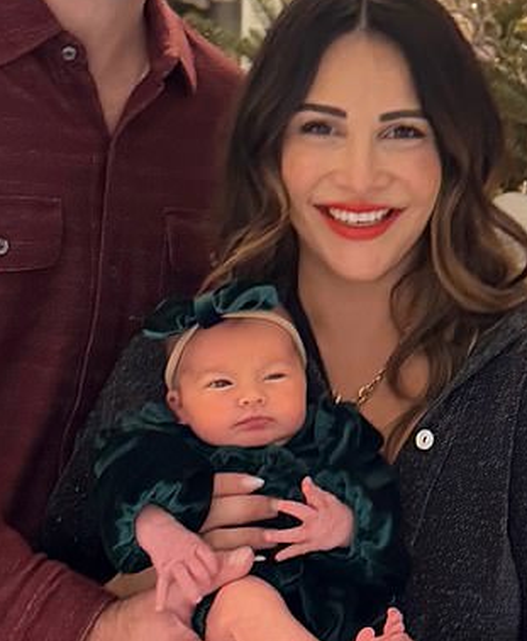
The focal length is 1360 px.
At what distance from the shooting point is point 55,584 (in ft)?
4.18

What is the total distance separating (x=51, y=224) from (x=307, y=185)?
0.33 m

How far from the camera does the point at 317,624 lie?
1.19 metres

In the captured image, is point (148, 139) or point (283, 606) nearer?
point (283, 606)

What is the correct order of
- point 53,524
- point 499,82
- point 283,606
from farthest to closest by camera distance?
1. point 499,82
2. point 53,524
3. point 283,606

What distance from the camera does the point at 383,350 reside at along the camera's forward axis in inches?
54.7

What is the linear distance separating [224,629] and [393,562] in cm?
16

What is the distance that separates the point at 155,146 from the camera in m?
1.60

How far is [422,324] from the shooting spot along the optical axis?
1.36 metres

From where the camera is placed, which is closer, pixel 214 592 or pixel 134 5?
pixel 214 592

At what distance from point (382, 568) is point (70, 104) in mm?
657

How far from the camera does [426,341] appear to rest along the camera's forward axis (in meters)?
1.36

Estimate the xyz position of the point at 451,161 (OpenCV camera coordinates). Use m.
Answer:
(0.19, -0.16, 1.35)

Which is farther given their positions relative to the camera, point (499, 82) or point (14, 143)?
point (499, 82)

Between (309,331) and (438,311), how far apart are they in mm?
131

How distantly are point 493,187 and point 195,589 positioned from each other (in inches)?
20.0

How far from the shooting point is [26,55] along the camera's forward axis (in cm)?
152

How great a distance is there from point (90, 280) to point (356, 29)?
43 centimetres

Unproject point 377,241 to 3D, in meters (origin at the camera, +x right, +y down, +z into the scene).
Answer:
(0.11, -0.08, 1.33)

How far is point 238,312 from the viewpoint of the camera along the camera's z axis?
1277 millimetres

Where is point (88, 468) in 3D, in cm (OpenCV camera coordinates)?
(-18, 15, 142)

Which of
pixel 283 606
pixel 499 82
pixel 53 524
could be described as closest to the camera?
pixel 283 606

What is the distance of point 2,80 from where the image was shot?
1.50m
